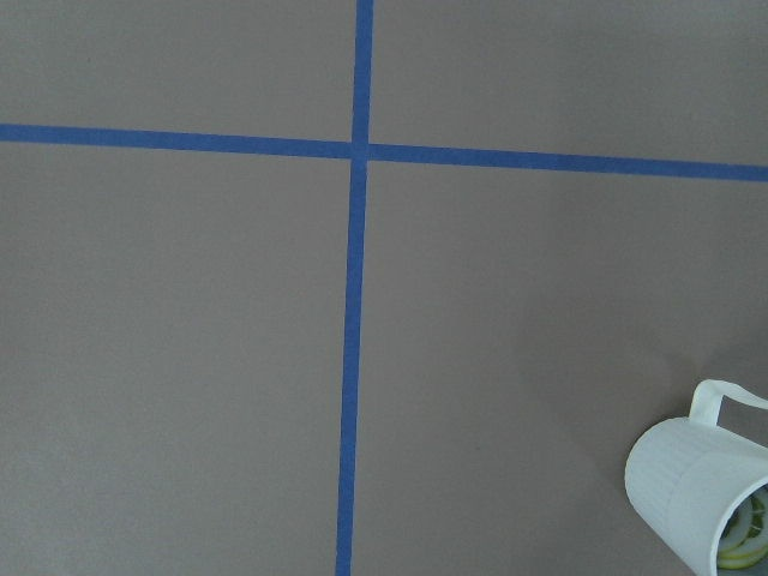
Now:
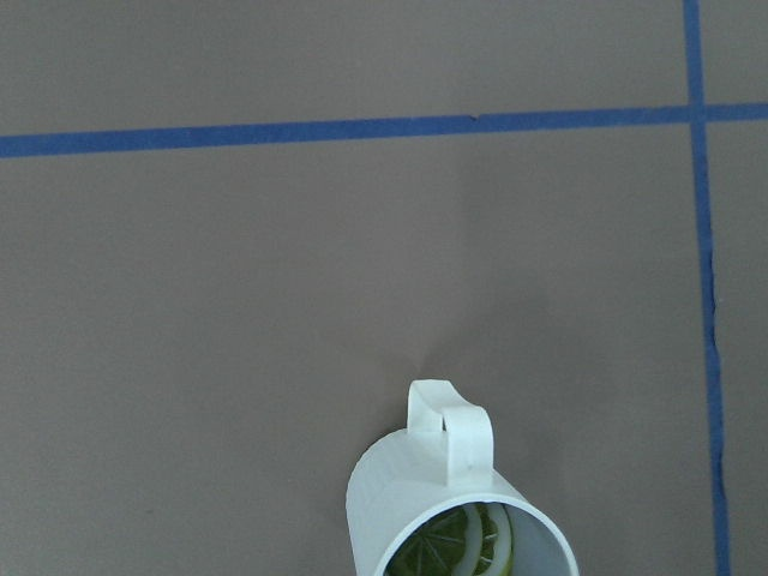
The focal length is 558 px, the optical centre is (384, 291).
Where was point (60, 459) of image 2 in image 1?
[419, 396]
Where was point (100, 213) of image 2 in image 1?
[481, 212]
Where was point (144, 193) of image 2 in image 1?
[515, 202]
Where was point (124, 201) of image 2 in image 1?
[500, 205]
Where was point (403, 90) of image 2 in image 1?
[727, 142]
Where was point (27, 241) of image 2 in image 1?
[425, 227]
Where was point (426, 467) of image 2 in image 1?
[739, 447]
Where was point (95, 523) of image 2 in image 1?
[435, 449]
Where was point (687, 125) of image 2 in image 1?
out of view
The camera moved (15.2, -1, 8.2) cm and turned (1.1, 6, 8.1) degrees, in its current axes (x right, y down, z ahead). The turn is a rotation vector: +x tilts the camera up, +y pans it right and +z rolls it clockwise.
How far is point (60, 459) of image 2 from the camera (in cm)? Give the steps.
Match in image 1: (419, 396)
Lens distortion: small
Without the rotation = (419, 396) rotated by (-1.1, -6, -8.1) degrees = (376, 405)
Disparity in x = 376 - 60 = 316 px
Pixels from centre = 376 - 384 = -8 px
Depth = (focal length * move right - pixels from centre * move ahead) / disparity = (558 * 15.2 - (-8) * 8.2) / 316 = (8481.6 - (-65.6)) / 316 = 8547.2 / 316 = 27.0 cm
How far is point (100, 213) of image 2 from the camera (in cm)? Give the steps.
Match in image 1: (481, 212)
Lens distortion: small
Without the rotation = (481, 212) rotated by (-1.1, -6, -8.1) degrees = (411, 215)
Disparity in x = 411 - 100 = 311 px
Pixels from centre = 411 - 384 = 27 px
Depth = (focal length * move right - pixels from centre * move ahead) / disparity = (558 * 15.2 - 27 * 8.2) / 311 = (8481.6 - 221.4) / 311 = 8260.2 / 311 = 26.6 cm
